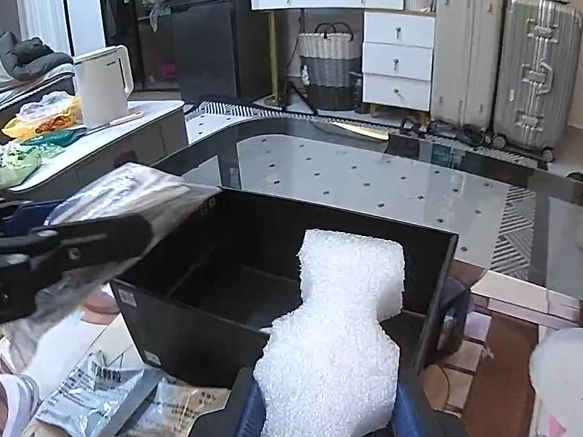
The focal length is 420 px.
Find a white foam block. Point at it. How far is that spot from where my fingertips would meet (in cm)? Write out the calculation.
Where the fingertips would meet: at (331, 393), depth ≈ 12.9 cm
White foam block: at (341, 352), depth ≈ 11.6 cm
Ahead = object depth - fingertip depth = 11.6 - 12.9 = -1.3 cm
Right of the fingertips ≈ 0.3 cm
Down from the fingertips ≈ -1.6 cm
Distance = √(ahead² + right² + down²) = √((-1.3)² + 0.3² + (-1.6)²) = 2.1 cm
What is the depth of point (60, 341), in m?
0.269
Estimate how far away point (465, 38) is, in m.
1.516
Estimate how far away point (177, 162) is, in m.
0.547
